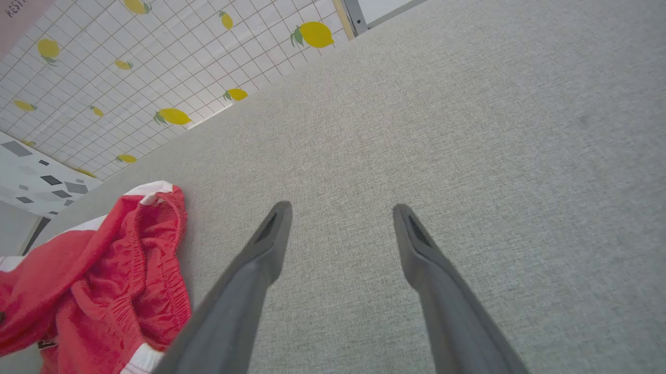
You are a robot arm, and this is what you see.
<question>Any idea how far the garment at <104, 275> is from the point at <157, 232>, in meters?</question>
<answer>0.058 meters.</answer>
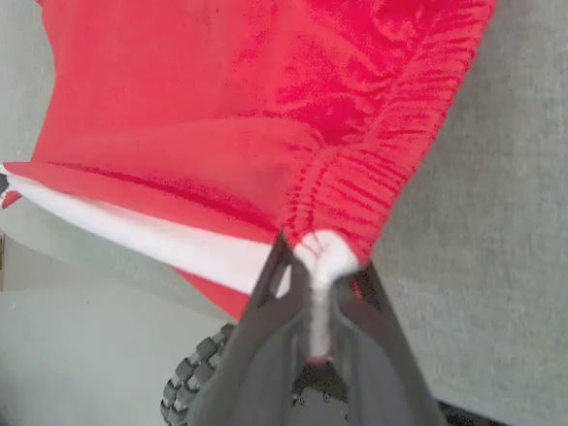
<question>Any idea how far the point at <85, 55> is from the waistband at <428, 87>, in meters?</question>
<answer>0.229 meters.</answer>
